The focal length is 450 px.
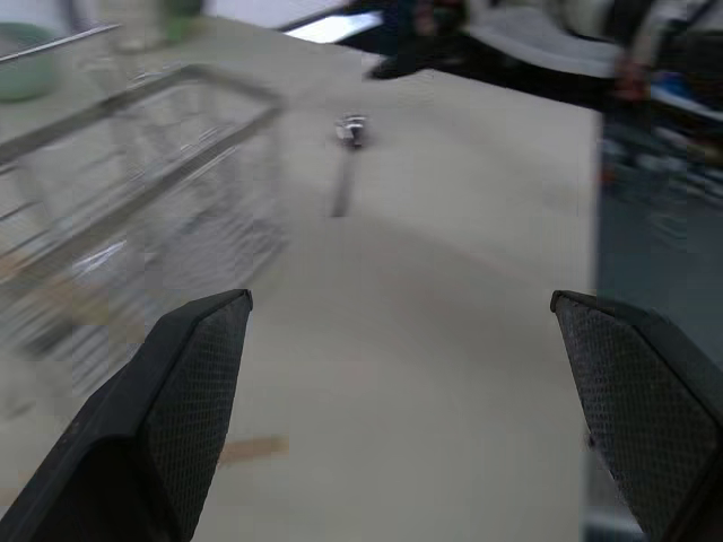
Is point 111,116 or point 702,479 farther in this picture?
point 111,116

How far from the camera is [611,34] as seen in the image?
351 millimetres

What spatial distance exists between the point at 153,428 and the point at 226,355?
1.10 inches

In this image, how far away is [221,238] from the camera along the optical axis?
12.87 inches

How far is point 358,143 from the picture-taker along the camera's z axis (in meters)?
0.501

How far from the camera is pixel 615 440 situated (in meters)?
0.078

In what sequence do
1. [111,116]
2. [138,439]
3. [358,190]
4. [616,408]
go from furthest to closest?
[358,190] > [111,116] > [616,408] > [138,439]

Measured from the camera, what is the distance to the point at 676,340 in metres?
0.071

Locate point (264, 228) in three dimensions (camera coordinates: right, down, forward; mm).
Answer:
(-77, -35, 360)

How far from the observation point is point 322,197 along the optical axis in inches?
16.93

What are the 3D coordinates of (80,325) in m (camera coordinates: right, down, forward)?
(-0.150, 0.029, 0.237)

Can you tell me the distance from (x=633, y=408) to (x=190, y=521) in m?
0.073

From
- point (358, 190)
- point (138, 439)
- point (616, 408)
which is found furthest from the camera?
point (358, 190)

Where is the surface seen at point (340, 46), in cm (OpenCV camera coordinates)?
(-3.5, -38.2, 75.3)

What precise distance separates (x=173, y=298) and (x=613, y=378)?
0.264m

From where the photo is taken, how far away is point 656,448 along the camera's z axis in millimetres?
67

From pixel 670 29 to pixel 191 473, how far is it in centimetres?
41.3

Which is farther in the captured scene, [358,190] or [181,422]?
[358,190]

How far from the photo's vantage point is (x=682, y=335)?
72mm

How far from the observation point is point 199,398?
0.072m

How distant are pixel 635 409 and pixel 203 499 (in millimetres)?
72

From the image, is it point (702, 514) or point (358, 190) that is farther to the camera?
point (358, 190)
